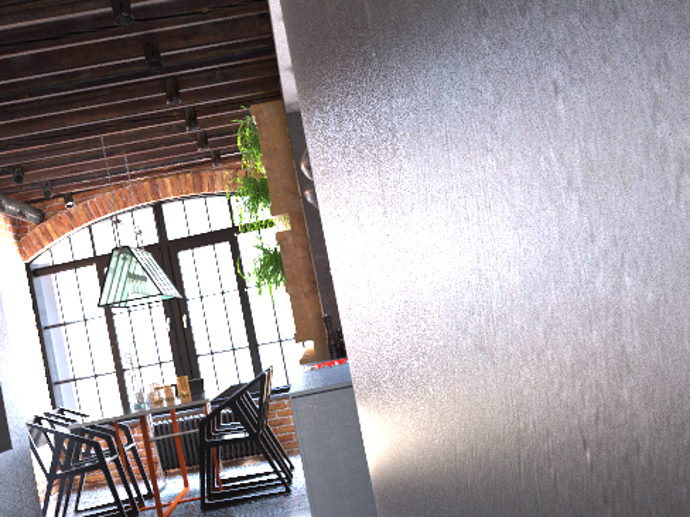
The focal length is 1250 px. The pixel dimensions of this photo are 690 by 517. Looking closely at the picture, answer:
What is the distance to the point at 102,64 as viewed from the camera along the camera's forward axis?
258 inches

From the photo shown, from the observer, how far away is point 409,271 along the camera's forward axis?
2.01 ft

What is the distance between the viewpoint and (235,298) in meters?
48.4

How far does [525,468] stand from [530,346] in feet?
0.20

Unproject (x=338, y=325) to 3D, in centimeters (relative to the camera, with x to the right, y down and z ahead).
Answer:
(-4, 42, 787)

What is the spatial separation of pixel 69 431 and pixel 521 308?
954 centimetres

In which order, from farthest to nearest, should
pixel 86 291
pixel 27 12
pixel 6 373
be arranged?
1. pixel 86 291
2. pixel 6 373
3. pixel 27 12

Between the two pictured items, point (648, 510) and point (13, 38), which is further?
point (13, 38)

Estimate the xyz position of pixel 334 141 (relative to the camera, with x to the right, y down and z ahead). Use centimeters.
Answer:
(-1, -11, 123)

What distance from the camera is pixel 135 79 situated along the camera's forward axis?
7.06 metres

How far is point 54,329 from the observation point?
12189 mm

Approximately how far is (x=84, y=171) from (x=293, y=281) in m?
2.85

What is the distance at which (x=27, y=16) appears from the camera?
5.51 m

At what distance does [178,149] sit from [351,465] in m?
5.68

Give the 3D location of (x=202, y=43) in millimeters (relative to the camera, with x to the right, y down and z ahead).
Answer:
(-734, -1117, 6556)

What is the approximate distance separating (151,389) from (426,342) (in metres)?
8.47

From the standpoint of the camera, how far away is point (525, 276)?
11.1 inches

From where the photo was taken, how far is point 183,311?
37.4ft

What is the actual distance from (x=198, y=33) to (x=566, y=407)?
6.46 metres

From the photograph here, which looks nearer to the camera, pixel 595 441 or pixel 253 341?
pixel 595 441

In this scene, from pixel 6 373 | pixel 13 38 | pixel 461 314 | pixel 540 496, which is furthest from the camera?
pixel 6 373

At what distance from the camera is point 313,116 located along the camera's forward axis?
72.5 inches

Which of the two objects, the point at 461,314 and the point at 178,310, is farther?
the point at 178,310
